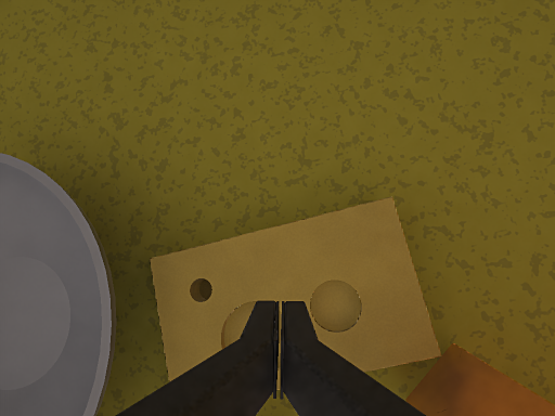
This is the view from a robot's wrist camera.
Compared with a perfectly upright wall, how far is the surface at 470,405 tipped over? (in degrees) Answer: about 0°
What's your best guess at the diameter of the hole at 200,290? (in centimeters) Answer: about 1.0 cm
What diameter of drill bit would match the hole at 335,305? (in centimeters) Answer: about 2.1 cm
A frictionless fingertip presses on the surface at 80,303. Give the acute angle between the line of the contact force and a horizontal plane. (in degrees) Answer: about 60°
